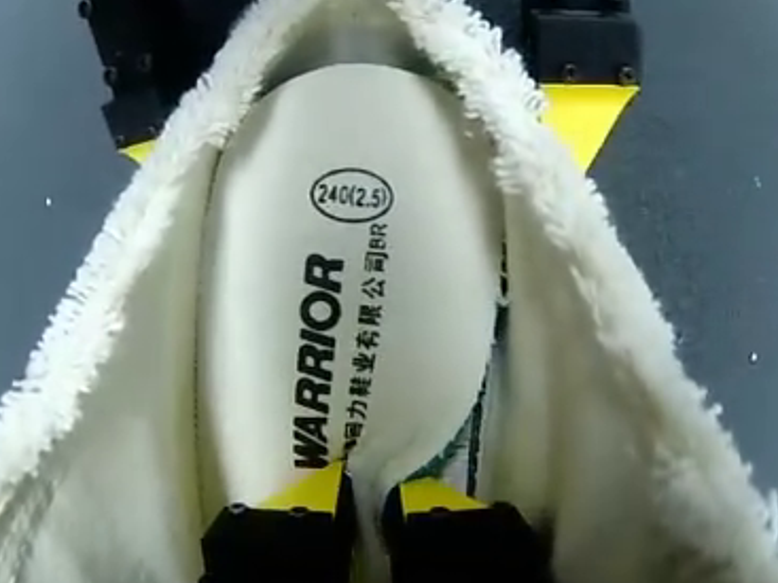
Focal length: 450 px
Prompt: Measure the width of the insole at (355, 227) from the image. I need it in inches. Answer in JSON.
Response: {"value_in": 2.6}

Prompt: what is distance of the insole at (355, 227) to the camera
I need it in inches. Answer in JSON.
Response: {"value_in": 3.8}

